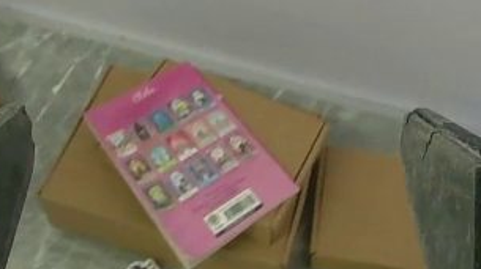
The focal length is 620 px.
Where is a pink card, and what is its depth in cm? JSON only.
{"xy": [188, 158], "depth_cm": 61.1}
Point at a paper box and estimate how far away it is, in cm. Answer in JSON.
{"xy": [289, 132], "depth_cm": 63.7}
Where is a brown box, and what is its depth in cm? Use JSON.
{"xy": [363, 239], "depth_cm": 62.1}
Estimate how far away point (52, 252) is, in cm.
65.0
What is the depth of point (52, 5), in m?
0.867
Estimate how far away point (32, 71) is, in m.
0.815
